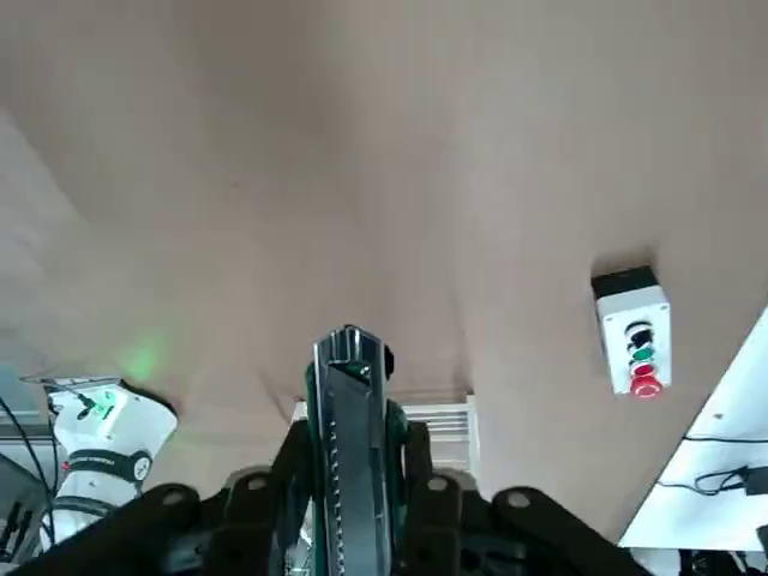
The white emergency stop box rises 7.5 cm from the work surface.
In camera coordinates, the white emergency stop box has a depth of 53.4 cm.
